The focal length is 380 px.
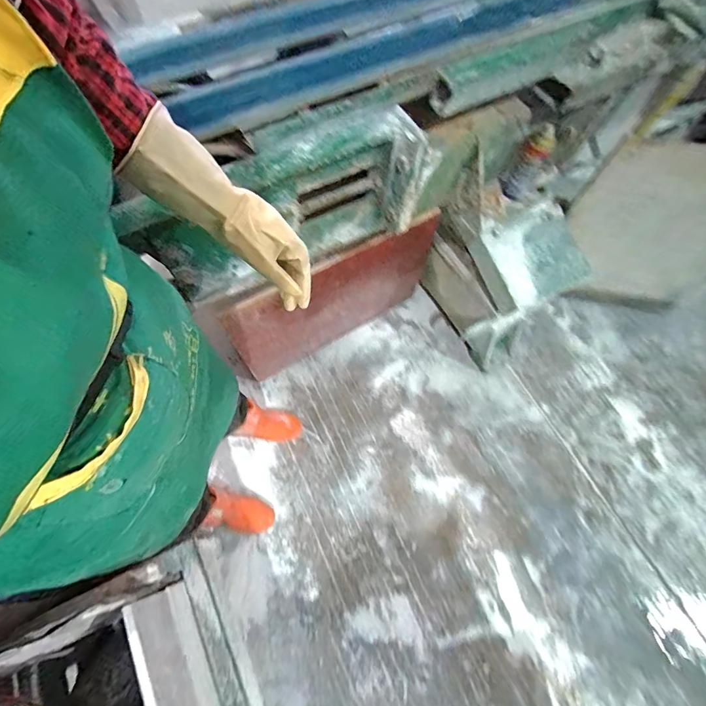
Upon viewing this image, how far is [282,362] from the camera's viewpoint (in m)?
1.13

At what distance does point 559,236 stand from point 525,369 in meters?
0.41

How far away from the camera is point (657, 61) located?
2.556 feet

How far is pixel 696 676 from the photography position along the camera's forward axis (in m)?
0.90

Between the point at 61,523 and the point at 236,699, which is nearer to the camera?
the point at 61,523

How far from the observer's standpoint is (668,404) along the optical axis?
3.815 ft

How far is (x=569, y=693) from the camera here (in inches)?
35.12

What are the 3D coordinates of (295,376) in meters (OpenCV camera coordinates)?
(-0.178, 0.073, 1.178)

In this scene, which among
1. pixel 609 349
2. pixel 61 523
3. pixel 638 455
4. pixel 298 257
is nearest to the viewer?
pixel 61 523

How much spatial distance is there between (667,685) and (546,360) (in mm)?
817

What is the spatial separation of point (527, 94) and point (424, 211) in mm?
294

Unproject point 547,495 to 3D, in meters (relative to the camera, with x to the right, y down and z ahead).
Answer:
(0.535, 0.393, 1.065)

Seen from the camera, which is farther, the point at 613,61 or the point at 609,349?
the point at 609,349

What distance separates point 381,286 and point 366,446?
18.16 inches

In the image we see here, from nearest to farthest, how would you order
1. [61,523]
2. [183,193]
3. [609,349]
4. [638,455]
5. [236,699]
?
1. [61,523]
2. [183,193]
3. [236,699]
4. [638,455]
5. [609,349]

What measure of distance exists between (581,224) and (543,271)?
0.14 meters

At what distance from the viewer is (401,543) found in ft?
3.33

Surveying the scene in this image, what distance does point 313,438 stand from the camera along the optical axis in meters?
1.12

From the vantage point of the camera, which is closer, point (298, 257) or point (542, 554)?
point (298, 257)

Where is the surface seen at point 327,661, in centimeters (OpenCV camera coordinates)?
(-6.2, 73.7, 91.2)

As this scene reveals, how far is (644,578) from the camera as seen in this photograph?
999 mm

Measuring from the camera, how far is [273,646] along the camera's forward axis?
0.91 meters

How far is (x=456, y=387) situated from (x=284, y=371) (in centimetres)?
53.6
